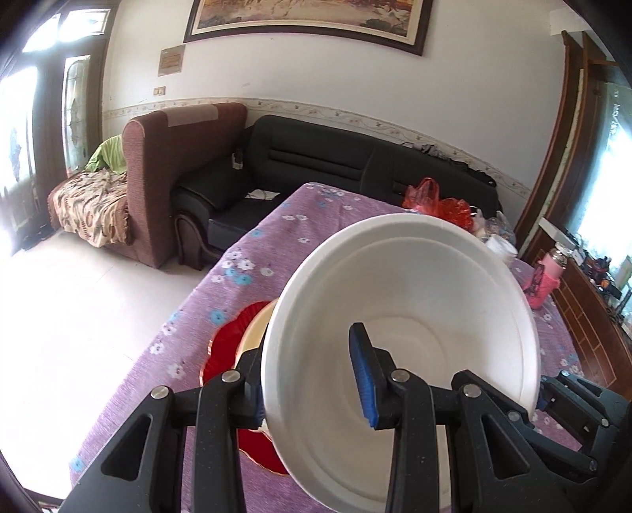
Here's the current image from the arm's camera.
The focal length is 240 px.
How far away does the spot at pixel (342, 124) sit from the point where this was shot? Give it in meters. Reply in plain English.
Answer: The camera sees the spot at pixel (342, 124) at a depth of 1.502m.
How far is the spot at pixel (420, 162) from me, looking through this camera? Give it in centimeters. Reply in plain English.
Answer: Along the camera's viewing axis, the spot at pixel (420, 162) is 133.8cm out.
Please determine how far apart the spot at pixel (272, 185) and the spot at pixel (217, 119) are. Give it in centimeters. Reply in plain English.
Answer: The actual distance between the spot at pixel (272, 185) and the spot at pixel (217, 119) is close to 58.0cm.
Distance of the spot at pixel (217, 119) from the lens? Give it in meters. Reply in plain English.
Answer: From the lens, the spot at pixel (217, 119) is about 1.209m away.
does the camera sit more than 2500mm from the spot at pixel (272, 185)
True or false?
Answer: false
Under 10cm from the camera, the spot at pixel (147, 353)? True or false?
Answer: false
